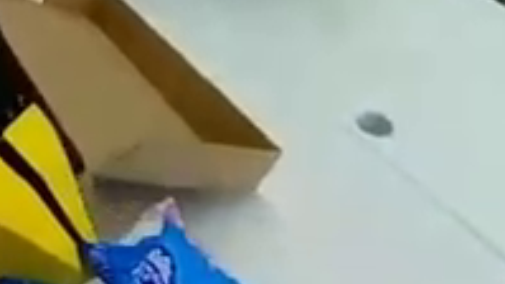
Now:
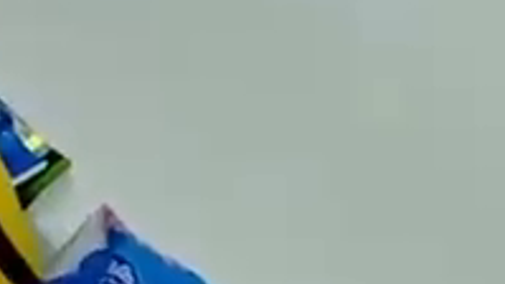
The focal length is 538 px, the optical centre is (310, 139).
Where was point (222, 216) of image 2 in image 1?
out of view
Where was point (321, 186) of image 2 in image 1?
out of view
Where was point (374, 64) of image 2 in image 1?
out of view
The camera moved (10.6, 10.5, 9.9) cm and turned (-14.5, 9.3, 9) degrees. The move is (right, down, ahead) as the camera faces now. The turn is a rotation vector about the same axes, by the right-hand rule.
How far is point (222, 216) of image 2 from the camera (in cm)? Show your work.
Same point in image 1: out of view, so can't triangulate
Depth by eye ~ 21.1 cm
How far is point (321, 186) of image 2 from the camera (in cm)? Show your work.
Same point in image 1: out of view, so can't triangulate
Depth by eye ~ 23.4 cm
